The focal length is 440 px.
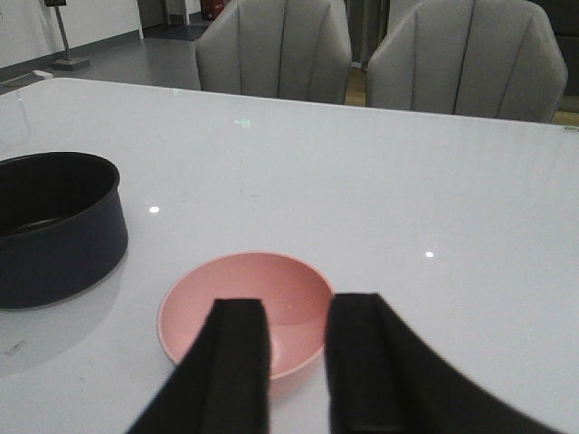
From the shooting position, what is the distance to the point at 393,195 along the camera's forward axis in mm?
586

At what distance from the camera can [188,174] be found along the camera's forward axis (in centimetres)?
64.1

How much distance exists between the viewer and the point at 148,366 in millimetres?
362

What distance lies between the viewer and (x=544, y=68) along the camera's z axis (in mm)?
1031

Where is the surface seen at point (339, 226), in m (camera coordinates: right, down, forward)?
(0.062, 0.024, 0.527)

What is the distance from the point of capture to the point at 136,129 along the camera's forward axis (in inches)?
31.18

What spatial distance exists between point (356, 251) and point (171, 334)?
23.1cm

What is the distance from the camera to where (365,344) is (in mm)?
96

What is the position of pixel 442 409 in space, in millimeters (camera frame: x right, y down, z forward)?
(25, 32, 71)

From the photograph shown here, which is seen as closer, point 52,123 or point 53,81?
point 52,123

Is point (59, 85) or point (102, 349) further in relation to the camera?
point (59, 85)

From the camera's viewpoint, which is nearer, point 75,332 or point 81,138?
point 75,332

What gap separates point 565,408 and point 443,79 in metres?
1.019

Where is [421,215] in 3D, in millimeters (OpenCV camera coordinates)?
(164, 11, 545)

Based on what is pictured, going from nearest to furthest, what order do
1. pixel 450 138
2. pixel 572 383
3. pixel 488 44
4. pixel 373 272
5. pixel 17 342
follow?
1. pixel 572 383
2. pixel 17 342
3. pixel 373 272
4. pixel 450 138
5. pixel 488 44

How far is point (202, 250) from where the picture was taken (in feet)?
1.602

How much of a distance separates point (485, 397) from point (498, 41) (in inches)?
48.55

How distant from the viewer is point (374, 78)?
1.152 metres

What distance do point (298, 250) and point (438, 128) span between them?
0.420 metres

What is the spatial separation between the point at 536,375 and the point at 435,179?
321 mm

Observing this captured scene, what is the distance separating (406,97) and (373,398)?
1210 mm

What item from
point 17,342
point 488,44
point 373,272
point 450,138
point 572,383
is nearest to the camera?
point 572,383

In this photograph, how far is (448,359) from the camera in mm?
364
